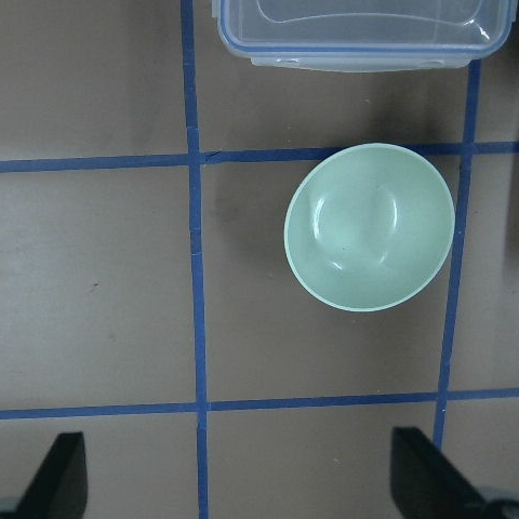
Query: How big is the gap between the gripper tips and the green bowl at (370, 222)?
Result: Measured at the fingertips, my distance to the green bowl at (370, 222) is 334 millimeters.
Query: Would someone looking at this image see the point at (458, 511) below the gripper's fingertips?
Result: Yes.
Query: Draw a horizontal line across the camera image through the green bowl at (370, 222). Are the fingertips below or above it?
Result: The fingertips appear below the green bowl at (370, 222) in the camera image.
